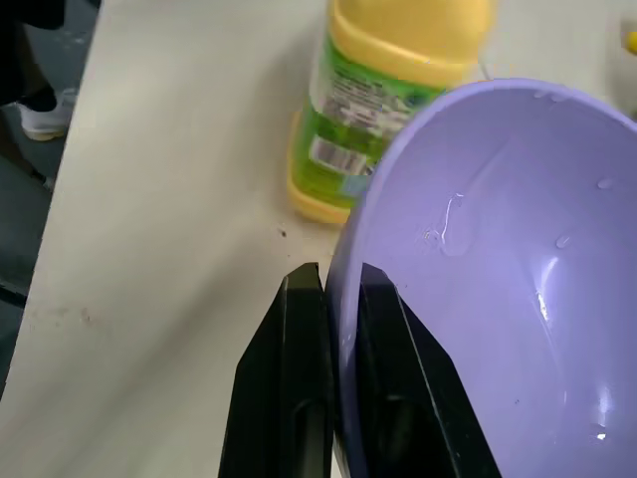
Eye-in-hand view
(1) Tell me how far it is between pixel 318,131 and pixel 520,309. Give it in mm. No need to be exact. Digits only.
Solution: 121
(2) Tell me how far it is between pixel 459,215 and pixel 29,318. Give it in mm. No need to be exact. Digits only.
Solution: 229
(3) Tell me how far it is between pixel 493,340 and pixel 203,270. Give it in mm. No need to be exact. Digits only.
Solution: 174
(4) Work out how far pixel 29,318 is from the camera's viewpoint. Give it in mm. No need to be exact. Digits only.
Solution: 215
(5) Nearer to camera: pixel 520,309, or pixel 318,131?
Solution: pixel 520,309
(6) Order pixel 493,340 and pixel 203,270 by distance to the camera: which is closest?
Solution: pixel 493,340
(7) Estimate depth: pixel 542,183. Give it in mm. No need to be exact. Digits only.
Solution: 128
(8) distance camera pixel 459,215
Give it in mm. No need to be exact. Digits only.
Solution: 129
